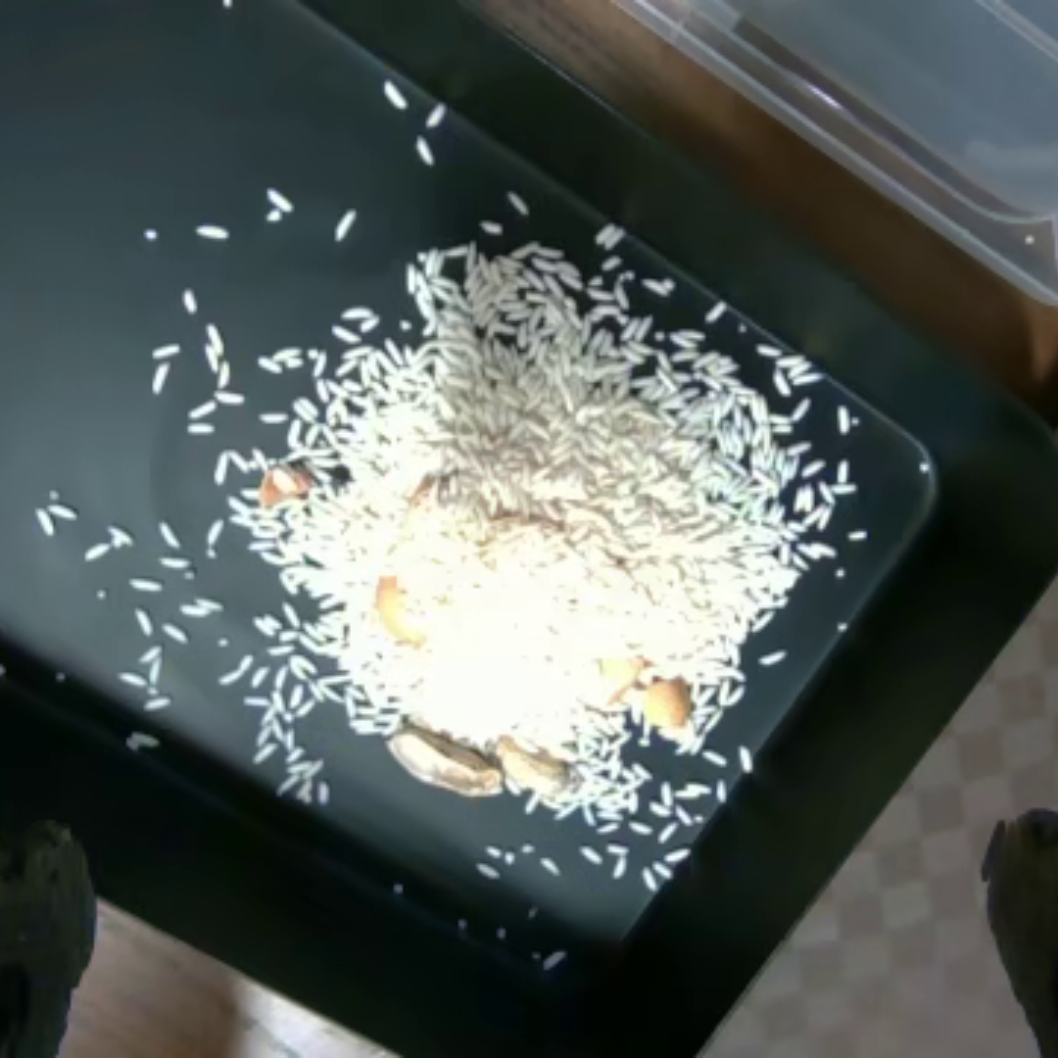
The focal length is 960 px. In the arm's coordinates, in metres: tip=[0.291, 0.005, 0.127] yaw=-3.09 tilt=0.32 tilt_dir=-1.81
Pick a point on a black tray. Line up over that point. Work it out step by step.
Black tray: at (39, 151)
Spot straight below the gripper: (478, 590)
Gap right in the image ≈ -0.094 m
Gap up in the image ≈ 0.096 m
Image right, in the arm's axes = (cos(yaw), sin(yaw)) = (cos(-3.09), sin(-3.09)) = (-0.999, -0.052)
Image up, in the arm's axes = (-sin(yaw), cos(yaw)) = (0.052, -0.999)
Move = gap right × image right + gap up × image up = -0.094 × (-0.999, -0.052) + 0.096 × (0.052, -0.999) = (0.099, -0.091) m
Goal = tip + move = (0.291, 0.005) + (0.099, -0.091) = (0.390, -0.086) m
Distance to move = √(0.099² + (-0.091)²) = 0.134 m
Already lined up (within 0.02 m)? 0.134 ≥ 0.02, so no
